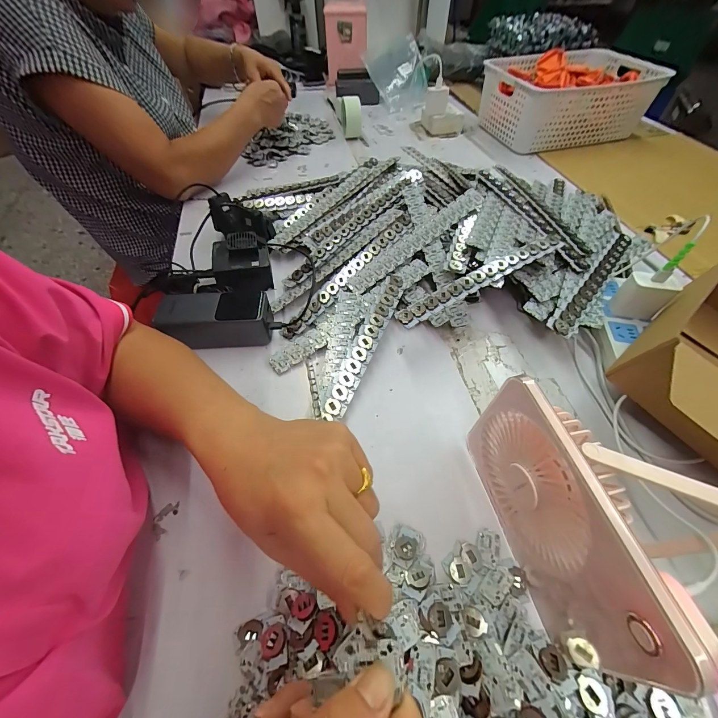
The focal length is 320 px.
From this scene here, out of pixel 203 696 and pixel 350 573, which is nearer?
pixel 350 573

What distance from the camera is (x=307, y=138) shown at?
81.6 cm

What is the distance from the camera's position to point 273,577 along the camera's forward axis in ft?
0.878

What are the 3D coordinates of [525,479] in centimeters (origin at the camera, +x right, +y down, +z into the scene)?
(12.6, 9.1, 24.3)

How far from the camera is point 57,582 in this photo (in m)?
0.160

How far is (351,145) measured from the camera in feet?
2.671

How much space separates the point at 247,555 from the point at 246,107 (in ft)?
2.607

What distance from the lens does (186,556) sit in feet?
0.913

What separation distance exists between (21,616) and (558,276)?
1.817 feet

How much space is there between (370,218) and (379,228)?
31mm

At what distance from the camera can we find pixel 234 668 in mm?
234

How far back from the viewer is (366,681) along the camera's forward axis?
149 mm

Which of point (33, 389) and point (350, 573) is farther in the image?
point (33, 389)

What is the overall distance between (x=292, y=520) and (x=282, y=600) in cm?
15.0

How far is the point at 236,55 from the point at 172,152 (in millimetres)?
392

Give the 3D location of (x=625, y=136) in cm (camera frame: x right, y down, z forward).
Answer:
(63.7, -53.2, 76.4)

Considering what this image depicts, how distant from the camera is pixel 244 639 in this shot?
243 mm

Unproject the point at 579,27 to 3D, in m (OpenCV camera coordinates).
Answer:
(0.556, -0.838, 0.808)

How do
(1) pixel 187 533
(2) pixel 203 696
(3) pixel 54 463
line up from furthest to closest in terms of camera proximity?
(1) pixel 187 533
(2) pixel 203 696
(3) pixel 54 463

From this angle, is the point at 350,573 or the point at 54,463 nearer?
the point at 350,573

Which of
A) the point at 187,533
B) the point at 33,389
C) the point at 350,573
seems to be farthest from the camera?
the point at 187,533

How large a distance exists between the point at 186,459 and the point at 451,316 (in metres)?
0.347

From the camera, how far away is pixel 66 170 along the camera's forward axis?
0.610 meters
